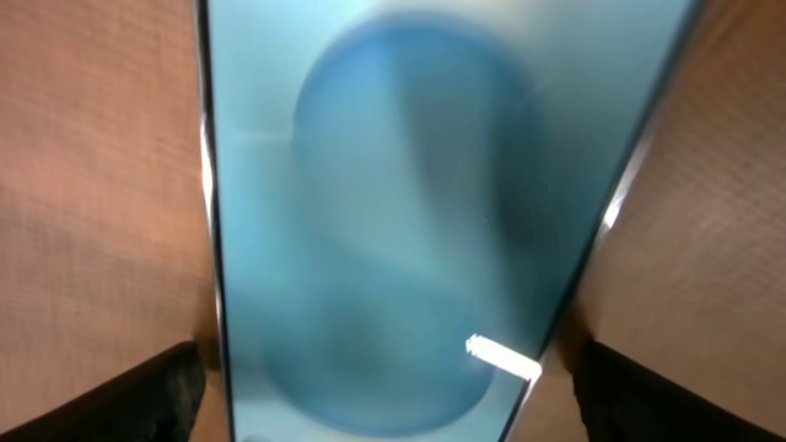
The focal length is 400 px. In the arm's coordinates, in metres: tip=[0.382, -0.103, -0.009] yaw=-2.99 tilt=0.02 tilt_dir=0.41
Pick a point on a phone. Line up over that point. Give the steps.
Phone: pixel (424, 124)
Where the gripper would land: (389, 363)
Offset right in the picture ≈ 0.006 m
Offset up in the picture ≈ 0.057 m
Picture right, in the arm's axes = (cos(yaw), sin(yaw)) = (cos(-2.99), sin(-2.99)) = (-0.989, -0.151)
Picture up, in the arm's axes = (-sin(yaw), cos(yaw)) = (0.151, -0.989)
Move = offset right × picture right + offset up × picture up = 0.006 × (-0.989, -0.151) + 0.057 × (0.151, -0.989) = (0.003, -0.057) m
Goal = tip + move = (0.382, -0.103) + (0.003, -0.057) = (0.385, -0.160) m
Distance to move = √(0.003² + (-0.057)²) = 0.057 m
Already lined up (within 0.02 m)? 0.057 ≥ 0.02, so no
